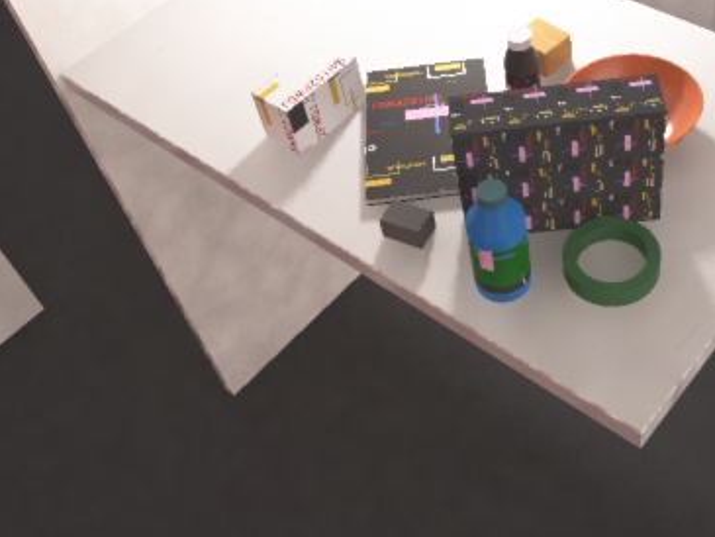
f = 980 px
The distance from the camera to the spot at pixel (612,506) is 1758 mm.
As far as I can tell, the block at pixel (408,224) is 1083 mm from the camera.
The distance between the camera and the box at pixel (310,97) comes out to 1186 mm.
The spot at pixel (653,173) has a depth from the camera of 997 mm.
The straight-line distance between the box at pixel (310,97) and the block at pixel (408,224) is 219 mm.
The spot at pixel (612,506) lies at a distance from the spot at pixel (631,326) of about 883 mm.
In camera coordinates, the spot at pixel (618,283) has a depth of 986 mm.
